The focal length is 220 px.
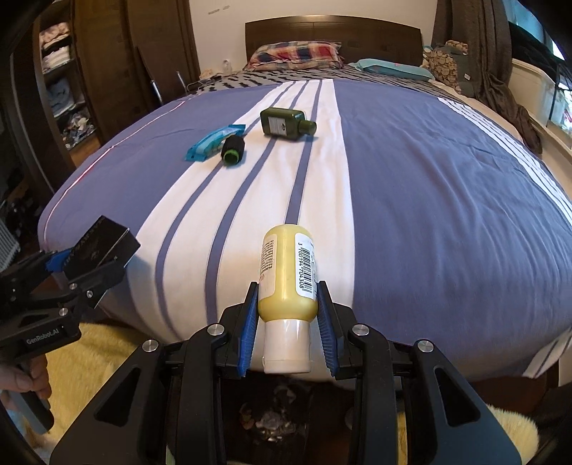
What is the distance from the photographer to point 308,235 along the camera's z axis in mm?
127

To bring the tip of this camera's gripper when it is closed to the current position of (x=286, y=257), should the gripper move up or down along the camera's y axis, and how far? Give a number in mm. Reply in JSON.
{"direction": "up", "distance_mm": 26}

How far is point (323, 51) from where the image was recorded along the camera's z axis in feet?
3.44

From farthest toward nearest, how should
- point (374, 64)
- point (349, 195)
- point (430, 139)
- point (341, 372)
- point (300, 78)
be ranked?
1. point (374, 64)
2. point (300, 78)
3. point (430, 139)
4. point (349, 195)
5. point (341, 372)

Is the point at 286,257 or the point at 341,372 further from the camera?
the point at 286,257

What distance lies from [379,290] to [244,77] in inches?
56.04

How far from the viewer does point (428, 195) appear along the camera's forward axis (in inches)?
6.68

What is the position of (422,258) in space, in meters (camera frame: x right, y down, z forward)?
(0.097, 0.016, 0.135)

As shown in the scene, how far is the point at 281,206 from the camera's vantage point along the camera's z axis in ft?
0.59

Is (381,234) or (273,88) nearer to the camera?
(381,234)

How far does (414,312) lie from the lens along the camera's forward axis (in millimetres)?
123

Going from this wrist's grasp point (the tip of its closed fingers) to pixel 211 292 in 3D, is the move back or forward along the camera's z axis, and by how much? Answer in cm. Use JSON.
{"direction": "forward", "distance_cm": 2.3}

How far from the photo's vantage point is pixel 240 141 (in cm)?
25.2

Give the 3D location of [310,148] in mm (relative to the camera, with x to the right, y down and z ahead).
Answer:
(31, -106, 254)

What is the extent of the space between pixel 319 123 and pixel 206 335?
343 millimetres

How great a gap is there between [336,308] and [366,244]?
0.07 metres

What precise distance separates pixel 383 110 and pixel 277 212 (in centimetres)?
38.5

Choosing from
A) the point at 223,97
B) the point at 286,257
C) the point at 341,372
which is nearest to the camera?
the point at 341,372

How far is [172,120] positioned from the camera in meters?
0.50

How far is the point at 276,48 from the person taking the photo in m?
1.12

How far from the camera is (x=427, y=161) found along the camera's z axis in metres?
0.21

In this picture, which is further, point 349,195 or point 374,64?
point 374,64

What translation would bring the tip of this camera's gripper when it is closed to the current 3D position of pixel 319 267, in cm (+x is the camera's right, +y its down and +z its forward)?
(2.2, -1.6, 1.4)

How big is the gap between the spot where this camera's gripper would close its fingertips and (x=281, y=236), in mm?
37

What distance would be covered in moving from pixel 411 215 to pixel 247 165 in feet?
0.60

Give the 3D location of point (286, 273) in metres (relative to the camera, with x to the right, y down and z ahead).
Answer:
(0.001, 0.018, 0.104)
